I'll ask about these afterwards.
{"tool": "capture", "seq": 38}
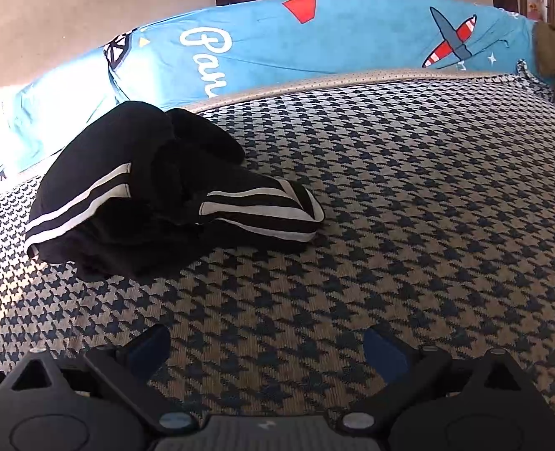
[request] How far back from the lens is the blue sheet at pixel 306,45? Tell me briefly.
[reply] The depth is 476 mm.
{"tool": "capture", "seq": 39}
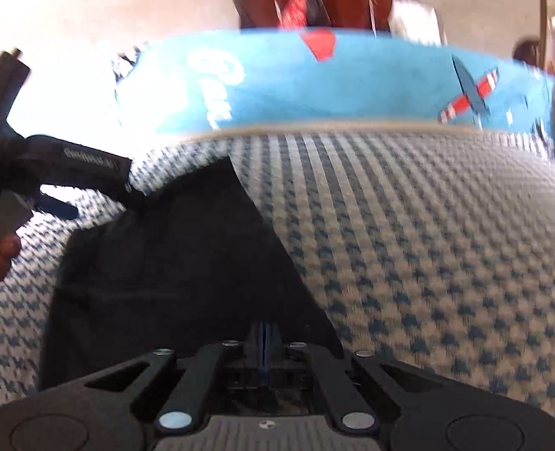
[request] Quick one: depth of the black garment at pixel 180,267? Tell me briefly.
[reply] About 239 mm.
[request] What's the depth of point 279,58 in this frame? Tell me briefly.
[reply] 476 mm, roughly.
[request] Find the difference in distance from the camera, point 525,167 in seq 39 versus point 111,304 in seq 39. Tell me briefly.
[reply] Close to 198 mm.
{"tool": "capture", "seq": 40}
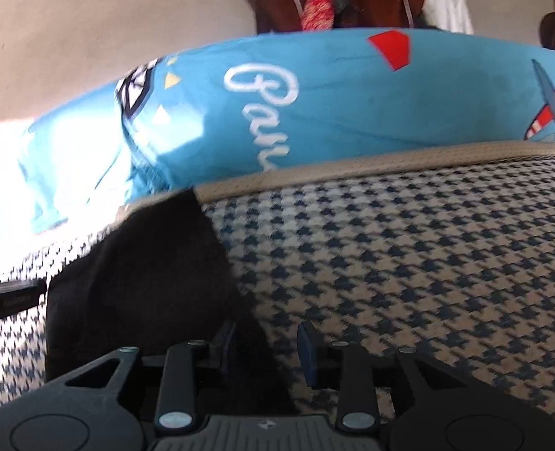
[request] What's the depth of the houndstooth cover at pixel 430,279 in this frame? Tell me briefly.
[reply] Close to 222 mm.
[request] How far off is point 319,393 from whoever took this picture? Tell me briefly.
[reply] It's about 161 mm away.
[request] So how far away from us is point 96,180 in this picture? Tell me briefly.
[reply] About 371 mm from the camera.
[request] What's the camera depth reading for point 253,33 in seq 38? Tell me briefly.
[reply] It's 458 mm away.
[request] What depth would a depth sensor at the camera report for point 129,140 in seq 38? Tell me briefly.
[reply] I'd estimate 213 mm.
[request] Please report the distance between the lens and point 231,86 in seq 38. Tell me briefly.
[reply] It's about 495 mm away.
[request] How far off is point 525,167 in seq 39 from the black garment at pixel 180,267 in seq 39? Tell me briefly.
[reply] Just about 569 mm.
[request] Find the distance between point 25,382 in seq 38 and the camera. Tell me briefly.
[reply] Close to 56 mm.
